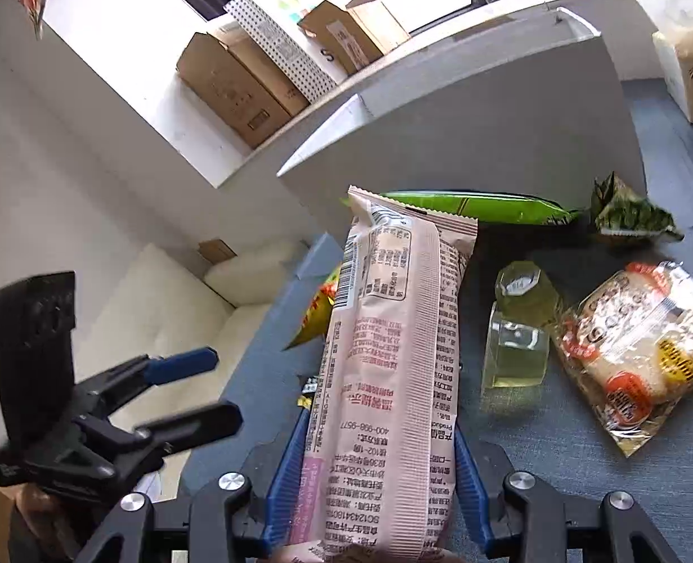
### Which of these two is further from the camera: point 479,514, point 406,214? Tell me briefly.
That's point 406,214.

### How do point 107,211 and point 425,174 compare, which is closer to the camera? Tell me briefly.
I'd say point 425,174.

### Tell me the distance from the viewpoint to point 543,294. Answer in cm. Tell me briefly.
The camera is 15.8 cm from point 543,294.

